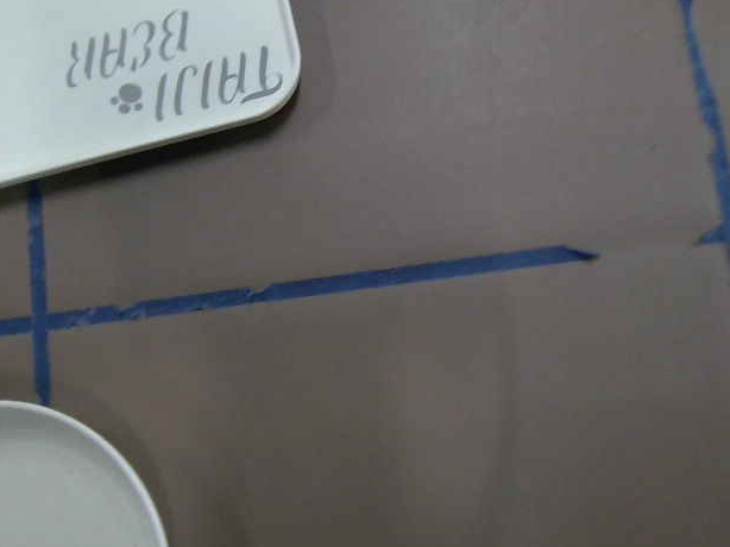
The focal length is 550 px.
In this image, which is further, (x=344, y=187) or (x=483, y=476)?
(x=344, y=187)

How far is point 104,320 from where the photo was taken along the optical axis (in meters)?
0.319

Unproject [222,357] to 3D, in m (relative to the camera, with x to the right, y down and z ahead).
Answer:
(-0.080, 0.047, 0.310)

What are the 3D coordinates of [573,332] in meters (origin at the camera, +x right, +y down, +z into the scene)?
(0.113, 0.032, 0.297)

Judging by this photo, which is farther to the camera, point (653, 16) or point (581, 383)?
point (653, 16)

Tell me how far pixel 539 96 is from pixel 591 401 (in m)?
0.172

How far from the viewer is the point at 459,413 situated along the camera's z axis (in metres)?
0.296

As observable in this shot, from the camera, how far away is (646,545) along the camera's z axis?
0.281 metres

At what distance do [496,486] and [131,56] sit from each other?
326 millimetres

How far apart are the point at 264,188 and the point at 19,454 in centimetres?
20.4

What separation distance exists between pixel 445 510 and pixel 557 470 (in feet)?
0.206

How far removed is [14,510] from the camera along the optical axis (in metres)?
0.307

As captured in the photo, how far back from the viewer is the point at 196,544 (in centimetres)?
30.0

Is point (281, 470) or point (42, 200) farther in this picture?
point (42, 200)

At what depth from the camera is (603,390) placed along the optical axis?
29.2 centimetres

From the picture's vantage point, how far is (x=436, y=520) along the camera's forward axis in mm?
290

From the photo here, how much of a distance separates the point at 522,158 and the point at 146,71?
0.228 metres

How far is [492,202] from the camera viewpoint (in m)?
0.309

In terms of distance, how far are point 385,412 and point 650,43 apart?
25.8 centimetres

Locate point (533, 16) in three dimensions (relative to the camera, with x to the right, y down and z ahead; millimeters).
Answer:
(98, -150, 320)

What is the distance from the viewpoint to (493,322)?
0.301m
